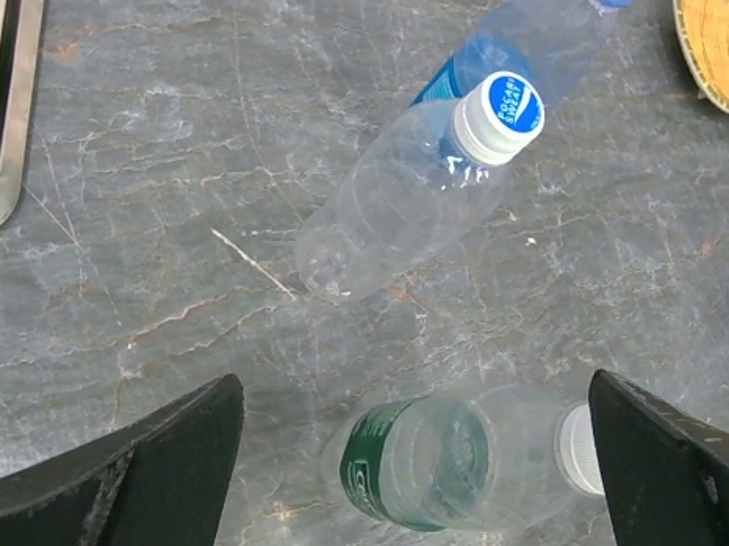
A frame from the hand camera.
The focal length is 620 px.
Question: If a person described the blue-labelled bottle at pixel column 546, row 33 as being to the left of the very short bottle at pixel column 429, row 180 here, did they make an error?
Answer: yes

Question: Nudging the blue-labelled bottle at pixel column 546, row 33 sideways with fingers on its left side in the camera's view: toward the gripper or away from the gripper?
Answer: away from the gripper

